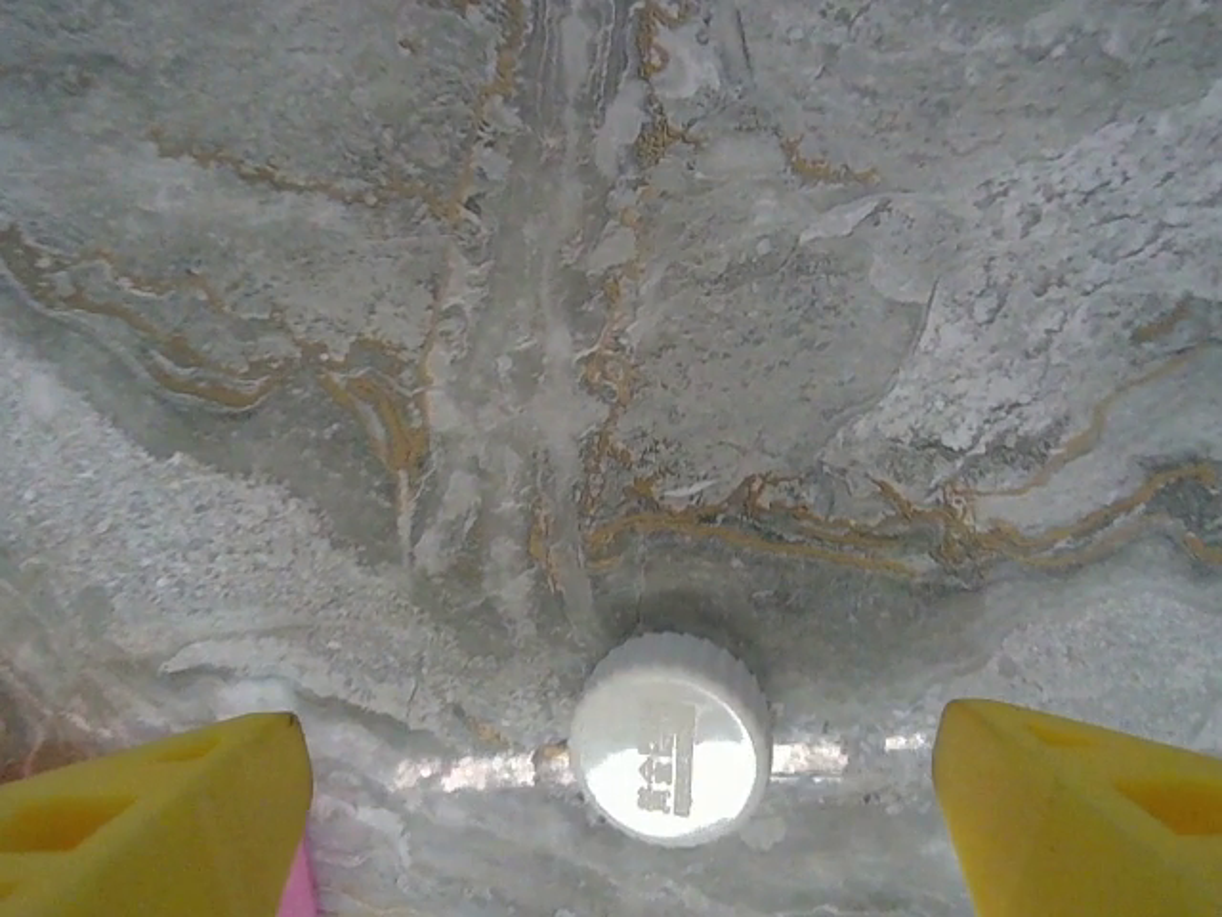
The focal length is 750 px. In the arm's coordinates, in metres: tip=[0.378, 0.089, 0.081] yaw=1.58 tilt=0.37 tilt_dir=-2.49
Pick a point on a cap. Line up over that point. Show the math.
Cap: pixel (669, 740)
Going straight down, the gripper lands at: (690, 583)
Offset right in the picture ~ -0.002 m
Offset up in the picture ~ -0.028 m
Picture right, in the arm's axes = (cos(yaw), sin(yaw)) = (cos(1.58), sin(1.58)) = (-0.009, 1.000)
Picture up, in the arm's axes = (-sin(yaw), cos(yaw)) = (-1.000, -0.009)
Move = offset right * picture right + offset up * picture up = -0.002 * (-0.009, 1.000) + (-0.028) * (-1.000, -0.009) = (0.028, -0.002) m
New position = tip + move = (0.378, 0.089) + (0.028, -0.002) = (0.406, 0.087) m
Length of the move = sqrt(0.028**2 + (-0.002)**2) = 0.028 m
Lined up before moving (within 0.02 m)? 0.028 >= 0.02, so no
